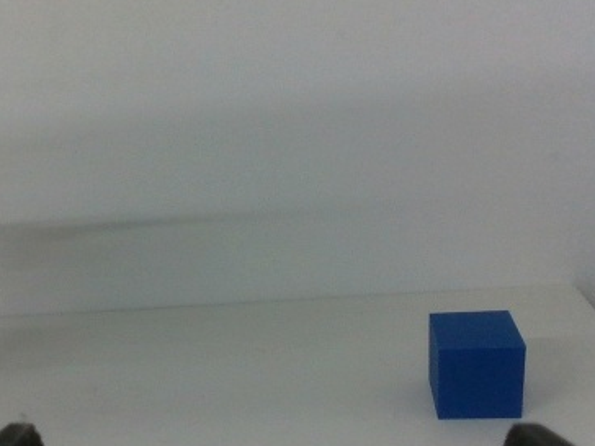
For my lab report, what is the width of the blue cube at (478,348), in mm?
53 millimeters
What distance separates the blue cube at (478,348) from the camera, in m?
0.439 meters
